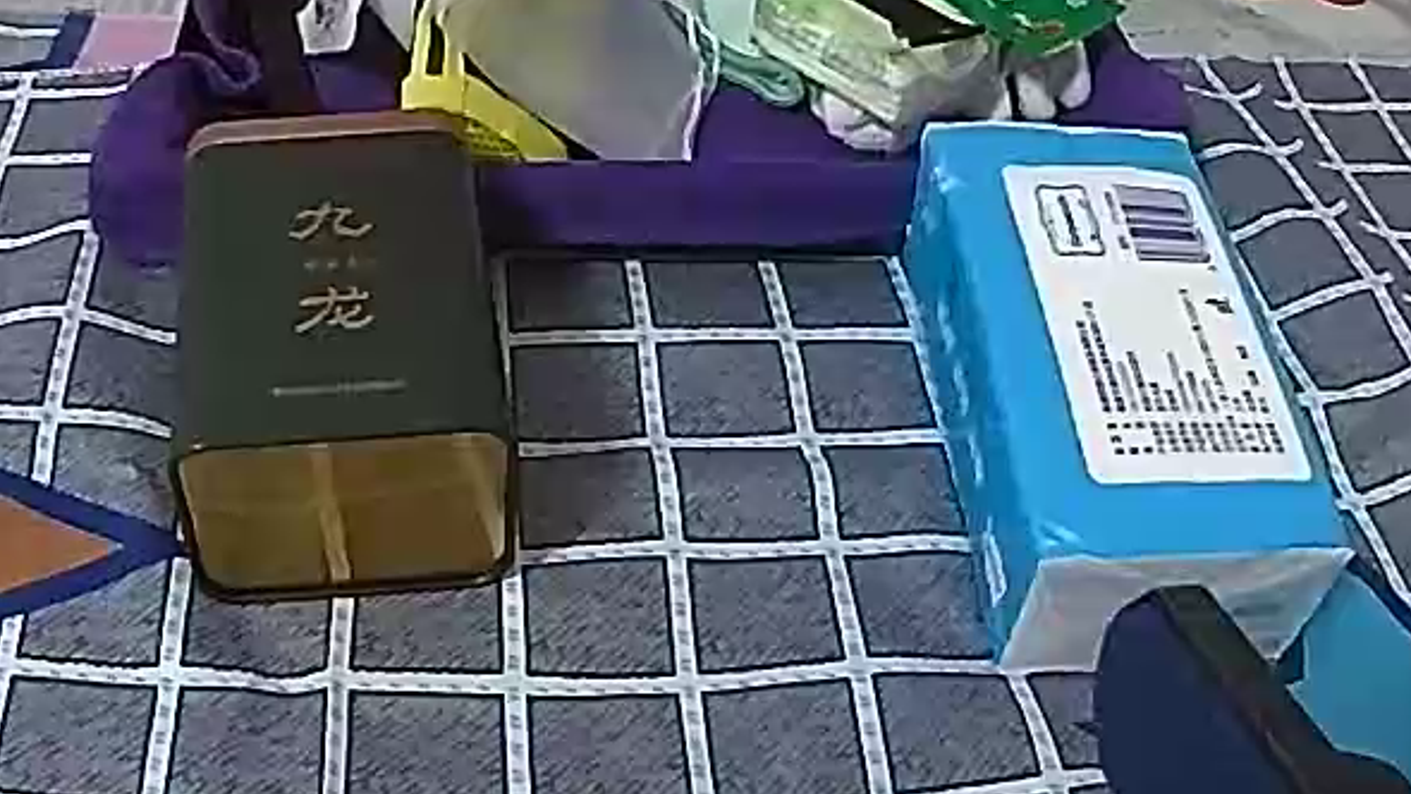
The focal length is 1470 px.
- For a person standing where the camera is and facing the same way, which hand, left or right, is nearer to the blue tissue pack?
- right
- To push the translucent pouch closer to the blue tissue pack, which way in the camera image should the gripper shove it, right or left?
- right
